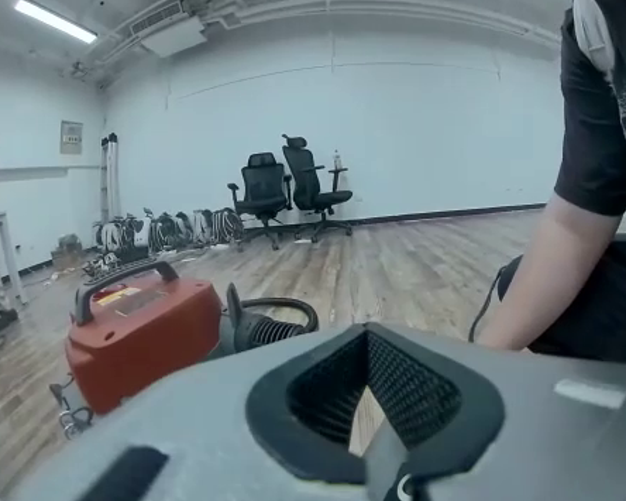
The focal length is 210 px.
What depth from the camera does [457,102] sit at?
6.602ft

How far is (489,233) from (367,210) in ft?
4.937

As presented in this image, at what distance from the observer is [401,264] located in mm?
1305

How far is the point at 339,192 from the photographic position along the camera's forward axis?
2.303 meters

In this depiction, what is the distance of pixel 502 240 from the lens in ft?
4.340

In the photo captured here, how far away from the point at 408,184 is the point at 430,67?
1728 millimetres

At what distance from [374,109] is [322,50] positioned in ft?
3.739

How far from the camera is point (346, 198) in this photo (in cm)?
223.3

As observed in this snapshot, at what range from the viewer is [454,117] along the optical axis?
6.846ft

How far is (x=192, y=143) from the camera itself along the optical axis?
2810 mm

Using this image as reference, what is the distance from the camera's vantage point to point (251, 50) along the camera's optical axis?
2304 mm

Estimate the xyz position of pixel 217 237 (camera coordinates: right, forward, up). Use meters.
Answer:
(-1.206, 2.687, 0.141)

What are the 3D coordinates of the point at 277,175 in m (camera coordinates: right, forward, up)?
(-0.474, 2.611, 0.926)

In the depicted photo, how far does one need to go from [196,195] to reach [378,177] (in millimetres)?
2599

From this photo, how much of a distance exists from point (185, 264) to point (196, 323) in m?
2.061

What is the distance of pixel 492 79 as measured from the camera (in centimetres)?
176.6

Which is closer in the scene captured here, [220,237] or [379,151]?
[379,151]

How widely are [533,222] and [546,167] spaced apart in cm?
152.5

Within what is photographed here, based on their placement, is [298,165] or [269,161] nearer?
[298,165]

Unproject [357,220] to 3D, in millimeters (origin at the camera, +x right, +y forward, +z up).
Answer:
(571, 2708, 383)

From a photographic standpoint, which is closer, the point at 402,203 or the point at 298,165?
the point at 298,165
